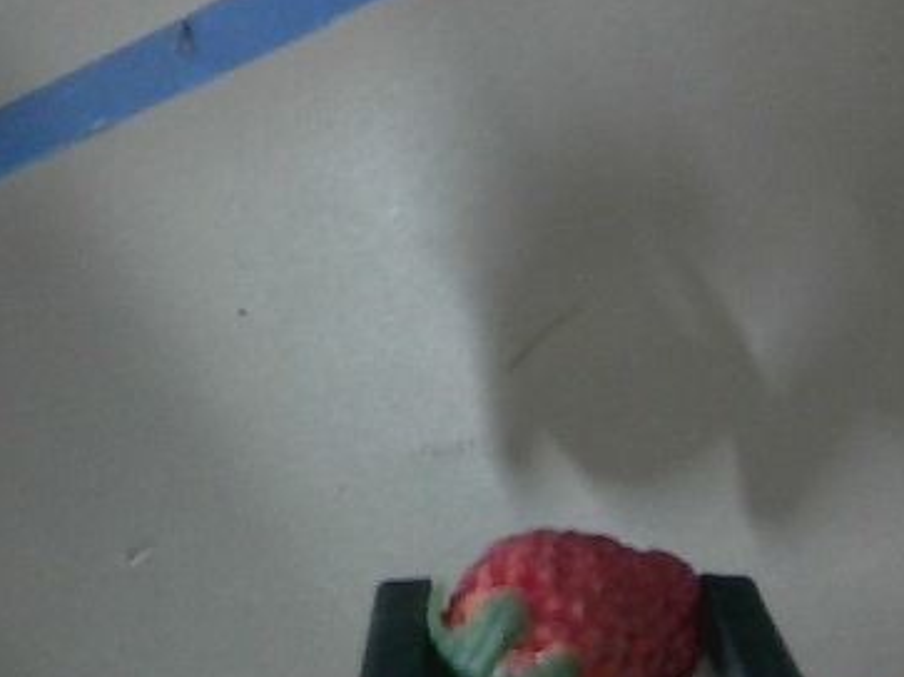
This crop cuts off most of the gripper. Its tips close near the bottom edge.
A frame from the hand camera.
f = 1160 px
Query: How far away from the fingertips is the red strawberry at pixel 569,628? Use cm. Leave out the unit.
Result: 3.3
